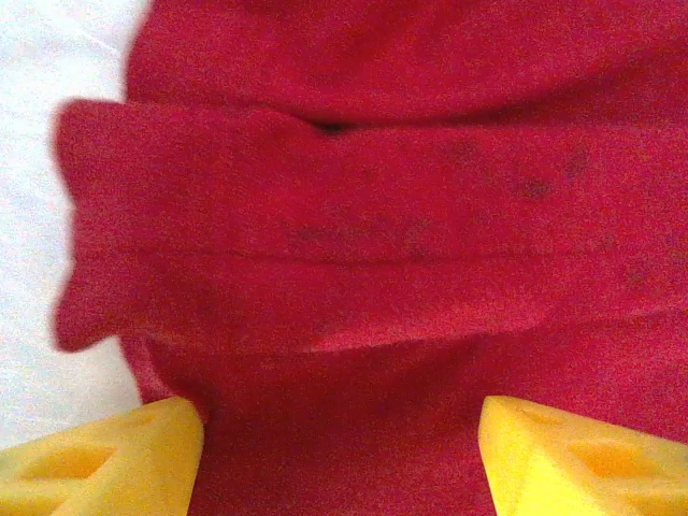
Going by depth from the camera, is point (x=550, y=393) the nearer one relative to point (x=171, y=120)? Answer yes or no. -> No.
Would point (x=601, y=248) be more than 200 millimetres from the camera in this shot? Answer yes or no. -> No.
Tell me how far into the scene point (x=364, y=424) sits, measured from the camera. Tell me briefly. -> The camera is separated from point (x=364, y=424) by 100 millimetres.
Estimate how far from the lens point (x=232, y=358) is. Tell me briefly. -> Seen from the camera, point (x=232, y=358) lies at a depth of 92 millimetres.
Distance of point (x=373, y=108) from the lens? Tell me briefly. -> The distance between the lens and point (x=373, y=108) is 89 millimetres.
